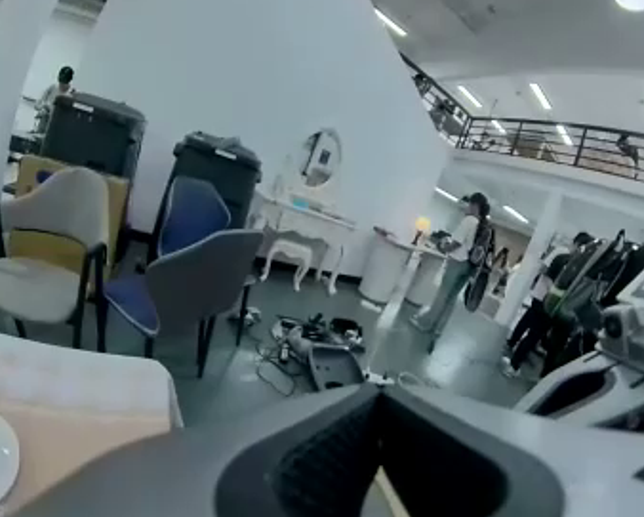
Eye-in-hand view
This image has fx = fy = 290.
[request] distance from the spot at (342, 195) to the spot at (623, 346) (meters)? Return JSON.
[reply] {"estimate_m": 2.972}
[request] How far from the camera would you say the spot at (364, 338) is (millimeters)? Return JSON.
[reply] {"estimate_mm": 2270}
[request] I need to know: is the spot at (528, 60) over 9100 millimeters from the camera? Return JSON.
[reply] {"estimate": false}
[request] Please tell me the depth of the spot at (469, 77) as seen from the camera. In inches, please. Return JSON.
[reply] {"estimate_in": 186.3}
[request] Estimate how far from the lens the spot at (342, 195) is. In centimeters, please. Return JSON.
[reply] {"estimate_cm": 300.8}
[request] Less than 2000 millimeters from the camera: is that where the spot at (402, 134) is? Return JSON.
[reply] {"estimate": false}
